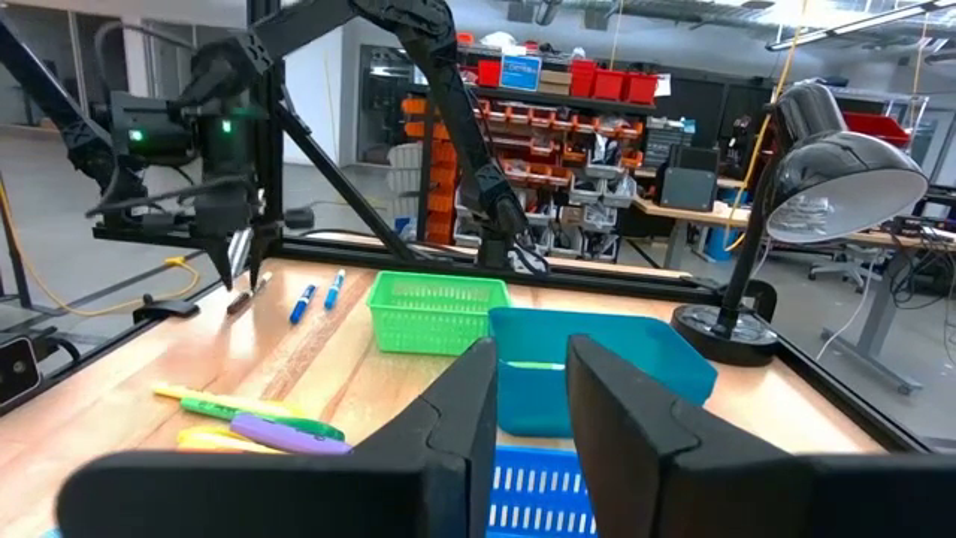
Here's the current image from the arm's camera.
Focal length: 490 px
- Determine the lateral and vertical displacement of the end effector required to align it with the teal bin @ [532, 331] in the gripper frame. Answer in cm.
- right: 4.2 centimeters and down: 17.5 centimeters
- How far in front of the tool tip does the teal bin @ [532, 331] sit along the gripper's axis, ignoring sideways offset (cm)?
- about 34.6 centimeters
